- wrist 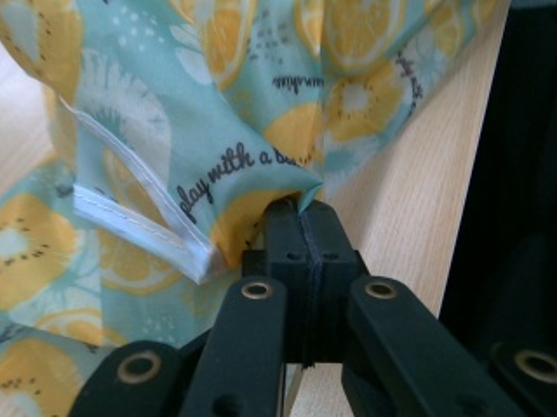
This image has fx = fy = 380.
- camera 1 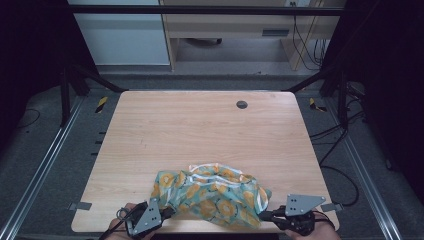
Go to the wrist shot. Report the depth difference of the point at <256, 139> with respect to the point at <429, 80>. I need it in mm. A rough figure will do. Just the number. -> -88
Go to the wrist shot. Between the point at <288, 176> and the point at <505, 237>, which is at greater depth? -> point at <505, 237>
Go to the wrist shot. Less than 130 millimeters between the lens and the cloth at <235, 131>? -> Yes
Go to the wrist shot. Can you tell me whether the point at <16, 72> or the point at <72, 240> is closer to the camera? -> point at <72, 240>
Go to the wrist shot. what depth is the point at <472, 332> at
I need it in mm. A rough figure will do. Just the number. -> 196
